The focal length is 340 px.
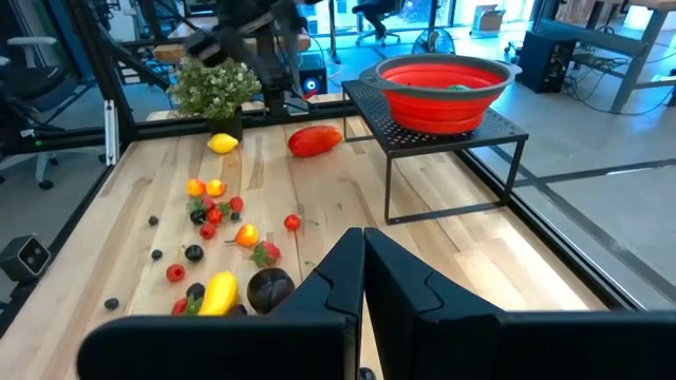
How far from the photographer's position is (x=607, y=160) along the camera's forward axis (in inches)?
87.38

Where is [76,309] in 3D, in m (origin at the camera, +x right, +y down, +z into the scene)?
(-0.329, 0.153, 0.432)

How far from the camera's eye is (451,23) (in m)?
4.598

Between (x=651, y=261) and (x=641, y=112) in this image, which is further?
(x=641, y=112)

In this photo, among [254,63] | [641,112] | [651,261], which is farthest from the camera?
[641,112]

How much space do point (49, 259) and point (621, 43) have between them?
3.513 m

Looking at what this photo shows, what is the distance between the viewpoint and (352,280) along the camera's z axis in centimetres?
7.0

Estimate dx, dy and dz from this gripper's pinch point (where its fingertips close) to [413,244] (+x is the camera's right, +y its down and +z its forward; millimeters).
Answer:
(106, 63, 402)

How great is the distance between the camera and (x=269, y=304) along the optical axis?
15.43 inches

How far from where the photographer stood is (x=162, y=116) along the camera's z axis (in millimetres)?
927

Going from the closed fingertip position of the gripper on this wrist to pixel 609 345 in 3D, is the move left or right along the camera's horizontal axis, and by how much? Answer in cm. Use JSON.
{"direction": "right", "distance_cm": 1.9}

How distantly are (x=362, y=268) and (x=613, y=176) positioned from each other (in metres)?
2.623

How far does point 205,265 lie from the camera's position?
489 mm

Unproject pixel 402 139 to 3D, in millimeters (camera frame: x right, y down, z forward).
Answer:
(97, -71, 493)

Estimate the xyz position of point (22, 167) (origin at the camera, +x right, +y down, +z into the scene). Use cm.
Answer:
(-200.2, -14.3, 217.9)

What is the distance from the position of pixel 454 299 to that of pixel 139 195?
27.29 inches

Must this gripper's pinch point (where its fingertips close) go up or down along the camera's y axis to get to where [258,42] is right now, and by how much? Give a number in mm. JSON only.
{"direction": "up", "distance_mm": 198}

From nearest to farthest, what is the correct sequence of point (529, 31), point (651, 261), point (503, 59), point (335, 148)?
point (335, 148) < point (651, 261) < point (529, 31) < point (503, 59)

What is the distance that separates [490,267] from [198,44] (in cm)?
47.2

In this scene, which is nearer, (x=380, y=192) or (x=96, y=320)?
(x=96, y=320)

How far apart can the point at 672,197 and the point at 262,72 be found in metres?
2.474

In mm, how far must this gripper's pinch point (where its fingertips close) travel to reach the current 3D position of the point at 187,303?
373

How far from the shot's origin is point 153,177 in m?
0.690

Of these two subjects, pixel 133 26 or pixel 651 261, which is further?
pixel 133 26

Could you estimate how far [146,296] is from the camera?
44.8 cm

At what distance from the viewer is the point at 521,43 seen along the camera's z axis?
355.0 cm

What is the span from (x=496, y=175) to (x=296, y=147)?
0.389 m
